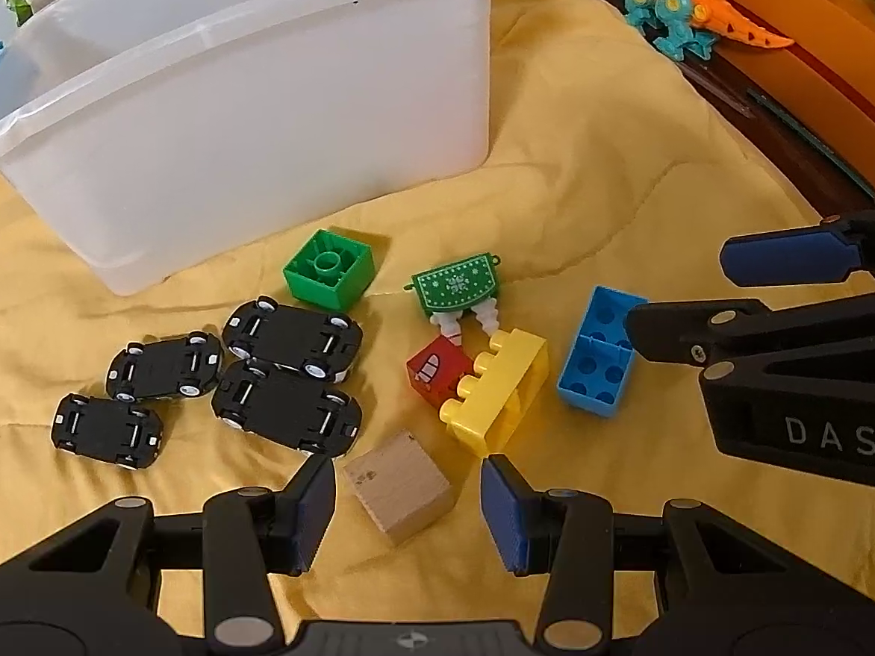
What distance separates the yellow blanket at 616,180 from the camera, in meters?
Around 0.268 meters.
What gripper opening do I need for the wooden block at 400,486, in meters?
Roughly 0.029 meters.
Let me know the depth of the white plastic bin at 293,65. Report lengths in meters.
Roughly 0.211 meters from the viewpoint.
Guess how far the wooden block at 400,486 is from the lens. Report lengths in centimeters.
Depth: 19.0 centimeters.
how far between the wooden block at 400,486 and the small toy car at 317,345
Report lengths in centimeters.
My estimate is 7.8 centimeters.
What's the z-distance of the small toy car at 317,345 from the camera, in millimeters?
Depth: 239 millimeters.
